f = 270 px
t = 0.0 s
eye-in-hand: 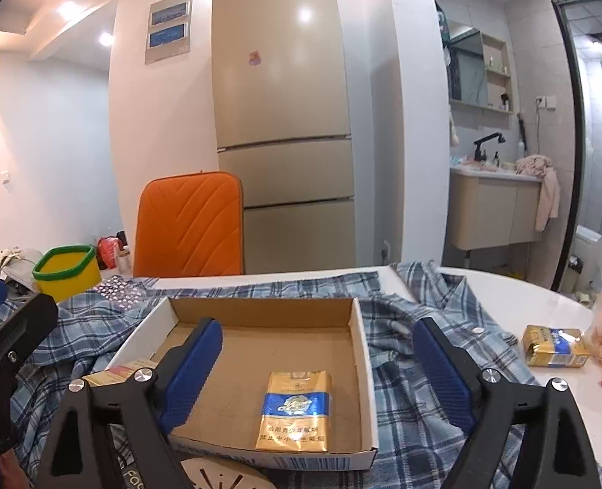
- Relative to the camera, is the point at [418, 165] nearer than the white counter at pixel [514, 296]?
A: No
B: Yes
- A
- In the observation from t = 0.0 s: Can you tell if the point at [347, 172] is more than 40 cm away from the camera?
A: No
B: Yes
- B
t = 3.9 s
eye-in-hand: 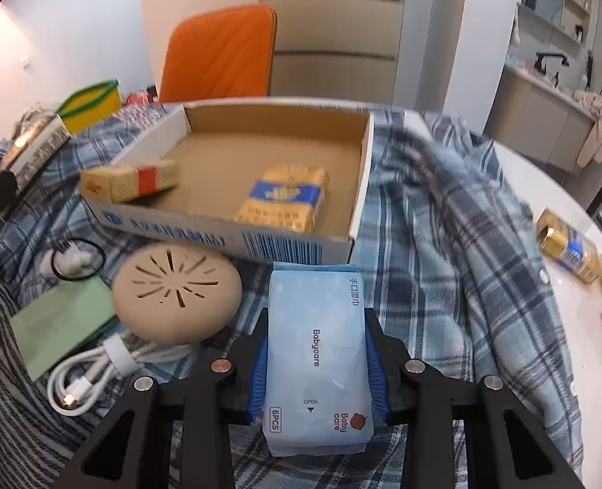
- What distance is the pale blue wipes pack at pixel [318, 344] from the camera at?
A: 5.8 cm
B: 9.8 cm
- B
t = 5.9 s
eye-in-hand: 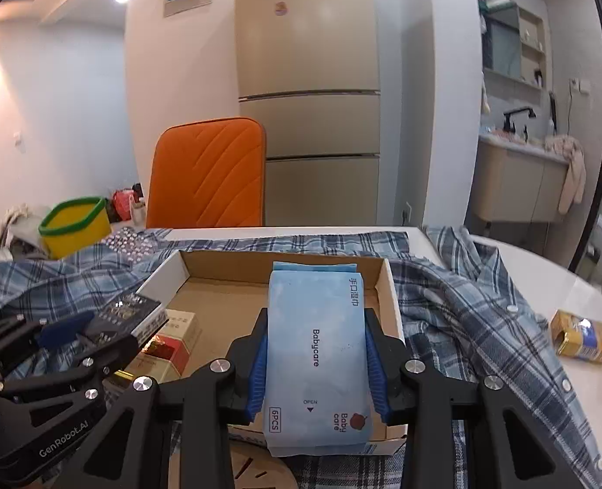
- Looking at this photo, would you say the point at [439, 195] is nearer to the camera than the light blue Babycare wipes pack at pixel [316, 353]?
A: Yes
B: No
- B
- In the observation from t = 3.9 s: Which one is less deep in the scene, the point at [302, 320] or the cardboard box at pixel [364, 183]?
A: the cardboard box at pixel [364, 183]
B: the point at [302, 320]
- B
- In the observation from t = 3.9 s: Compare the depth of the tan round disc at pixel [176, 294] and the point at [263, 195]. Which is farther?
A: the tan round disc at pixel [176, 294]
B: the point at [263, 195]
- B
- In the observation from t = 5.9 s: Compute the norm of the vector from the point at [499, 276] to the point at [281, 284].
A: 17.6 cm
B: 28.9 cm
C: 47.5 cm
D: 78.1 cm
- B
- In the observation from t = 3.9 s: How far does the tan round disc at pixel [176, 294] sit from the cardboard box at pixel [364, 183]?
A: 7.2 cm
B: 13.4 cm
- B
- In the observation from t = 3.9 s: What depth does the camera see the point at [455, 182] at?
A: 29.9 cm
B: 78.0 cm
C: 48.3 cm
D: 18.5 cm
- D
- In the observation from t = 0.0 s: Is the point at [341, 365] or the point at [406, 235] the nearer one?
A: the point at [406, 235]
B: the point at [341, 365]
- B
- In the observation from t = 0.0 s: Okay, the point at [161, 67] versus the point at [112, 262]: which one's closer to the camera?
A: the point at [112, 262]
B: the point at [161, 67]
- B
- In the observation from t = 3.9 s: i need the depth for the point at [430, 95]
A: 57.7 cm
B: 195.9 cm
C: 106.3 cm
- C
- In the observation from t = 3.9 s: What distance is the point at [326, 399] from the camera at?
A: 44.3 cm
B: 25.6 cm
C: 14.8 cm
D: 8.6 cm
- D
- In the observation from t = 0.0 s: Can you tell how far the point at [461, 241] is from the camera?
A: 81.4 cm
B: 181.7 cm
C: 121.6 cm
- C
